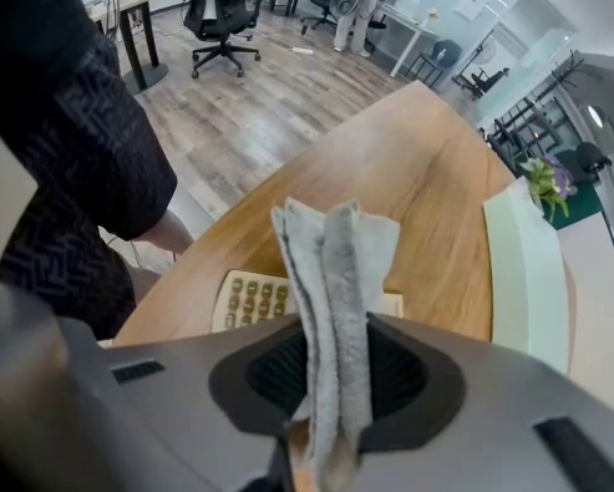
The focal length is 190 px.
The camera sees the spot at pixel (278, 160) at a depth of 1.026 metres.
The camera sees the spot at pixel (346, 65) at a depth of 1.464 metres.
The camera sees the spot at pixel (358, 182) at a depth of 0.193 metres.
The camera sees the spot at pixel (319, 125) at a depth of 1.147 metres.
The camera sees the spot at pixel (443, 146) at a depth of 0.247 metres.
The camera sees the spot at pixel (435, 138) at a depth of 0.248 metres.
